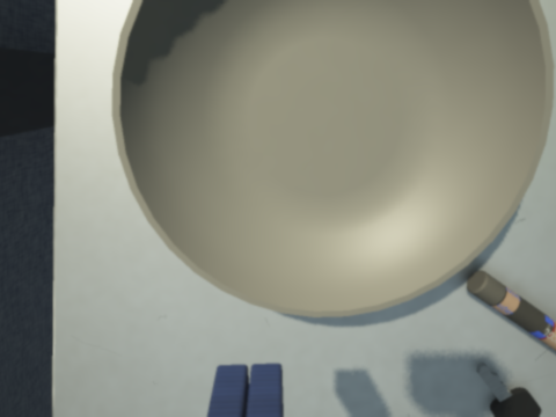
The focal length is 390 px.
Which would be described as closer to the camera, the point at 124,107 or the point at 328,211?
the point at 124,107

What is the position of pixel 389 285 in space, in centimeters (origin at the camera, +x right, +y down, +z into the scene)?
(5.1, 3.5, 17.3)

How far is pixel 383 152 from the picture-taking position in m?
0.178

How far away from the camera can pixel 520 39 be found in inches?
5.52

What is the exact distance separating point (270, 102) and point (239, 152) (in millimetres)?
27

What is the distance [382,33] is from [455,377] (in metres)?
0.192

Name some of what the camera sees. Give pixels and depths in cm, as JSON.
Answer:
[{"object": "key", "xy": [509, 399], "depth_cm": 22.2}, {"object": "bowl", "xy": [330, 139], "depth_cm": 17.6}, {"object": "marker", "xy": [555, 336], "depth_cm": 19.8}]

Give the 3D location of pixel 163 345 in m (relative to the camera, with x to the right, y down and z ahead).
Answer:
(-0.063, 0.077, 0.218)

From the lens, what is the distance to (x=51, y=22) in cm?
57.9

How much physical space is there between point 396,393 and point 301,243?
0.117 meters

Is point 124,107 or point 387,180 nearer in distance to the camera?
point 124,107

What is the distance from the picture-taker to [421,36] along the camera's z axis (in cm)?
15.9

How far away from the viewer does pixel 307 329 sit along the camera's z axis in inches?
8.40

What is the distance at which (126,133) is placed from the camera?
149 mm

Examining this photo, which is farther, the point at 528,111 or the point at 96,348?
the point at 96,348

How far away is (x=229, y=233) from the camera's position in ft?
0.585

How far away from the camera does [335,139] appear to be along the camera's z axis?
0.578 ft

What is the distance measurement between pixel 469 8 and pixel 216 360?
0.209 metres
